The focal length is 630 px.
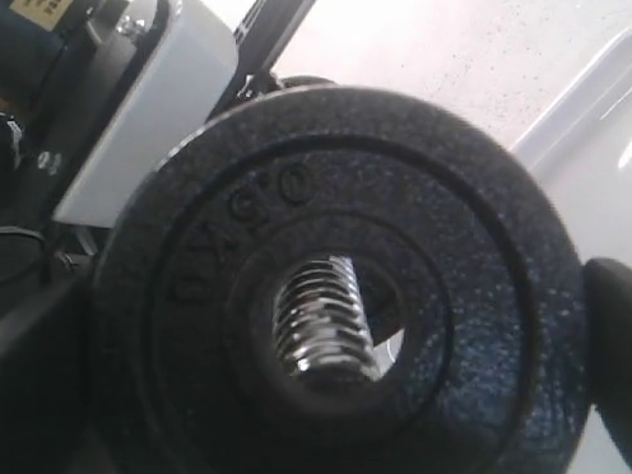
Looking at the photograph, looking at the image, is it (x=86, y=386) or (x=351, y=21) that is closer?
(x=86, y=386)

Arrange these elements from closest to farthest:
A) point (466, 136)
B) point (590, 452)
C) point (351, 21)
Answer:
point (466, 136), point (590, 452), point (351, 21)

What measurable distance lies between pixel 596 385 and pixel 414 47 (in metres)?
0.336

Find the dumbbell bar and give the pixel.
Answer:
[319, 316]

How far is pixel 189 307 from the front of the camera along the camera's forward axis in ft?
0.328

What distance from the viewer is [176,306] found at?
3.93 inches

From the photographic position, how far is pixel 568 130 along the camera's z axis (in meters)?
0.324

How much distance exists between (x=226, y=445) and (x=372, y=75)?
1.189 feet

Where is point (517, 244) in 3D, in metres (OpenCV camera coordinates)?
(0.032, 0.001, 0.099)

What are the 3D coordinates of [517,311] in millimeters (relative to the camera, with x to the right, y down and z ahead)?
(32, 12, 101)

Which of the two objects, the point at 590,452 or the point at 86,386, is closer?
the point at 86,386

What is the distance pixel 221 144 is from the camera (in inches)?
3.77

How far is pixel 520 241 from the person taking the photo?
99 mm

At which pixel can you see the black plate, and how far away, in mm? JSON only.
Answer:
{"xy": [464, 326], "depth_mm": 101}

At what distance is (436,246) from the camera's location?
0.328 feet

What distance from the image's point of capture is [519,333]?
0.101m

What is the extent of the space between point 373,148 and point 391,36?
0.348 metres

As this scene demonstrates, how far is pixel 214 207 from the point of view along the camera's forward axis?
0.321 feet

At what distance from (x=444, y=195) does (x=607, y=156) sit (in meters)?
0.246
